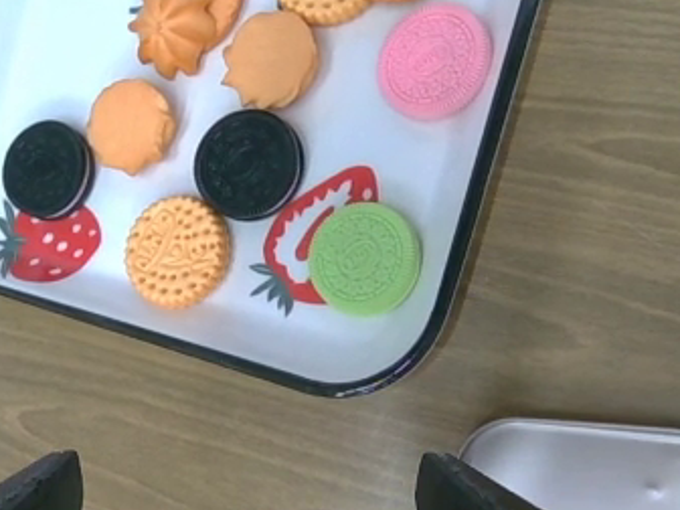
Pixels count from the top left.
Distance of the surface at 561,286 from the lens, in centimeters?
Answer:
30.7 centimeters
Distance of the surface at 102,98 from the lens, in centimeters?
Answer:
35.6 centimeters
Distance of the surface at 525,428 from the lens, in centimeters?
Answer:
29.8 centimeters
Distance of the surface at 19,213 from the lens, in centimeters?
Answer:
38.0 centimeters
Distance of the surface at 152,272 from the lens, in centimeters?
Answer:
33.9 centimeters
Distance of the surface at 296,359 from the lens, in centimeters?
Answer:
32.3 centimeters
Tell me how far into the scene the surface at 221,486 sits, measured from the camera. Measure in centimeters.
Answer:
33.2 centimeters
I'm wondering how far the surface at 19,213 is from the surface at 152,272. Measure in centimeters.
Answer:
9.1 centimeters
